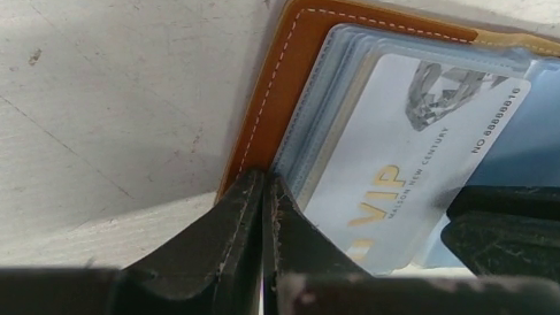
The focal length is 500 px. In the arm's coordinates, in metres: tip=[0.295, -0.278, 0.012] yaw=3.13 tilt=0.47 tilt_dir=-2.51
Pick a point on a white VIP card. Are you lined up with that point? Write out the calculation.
White VIP card: pixel (434, 107)
Spot straight below the gripper: (257, 171)
Gap right in the image ≈ 0.050 m
Gap up in the image ≈ 0.022 m
Image right, in the arm's axes = (cos(yaw), sin(yaw)) = (cos(3.13), sin(3.13)) = (-1.000, 0.012)
Image up, in the arm's axes = (-sin(yaw), cos(yaw)) = (-0.012, -1.000)
Move = gap right * image right + gap up * image up = 0.050 * (-1.000, 0.012) + 0.022 * (-0.012, -1.000) = (-0.050, -0.021) m
Target = tip + move = (0.295, -0.278) + (-0.050, -0.021) = (0.245, -0.299) m
Length of the move = sqrt((-0.050)^2 + (-0.021)^2) = 0.054 m
Lined up (within 0.02 m)? 0.054 >= 0.02, so no
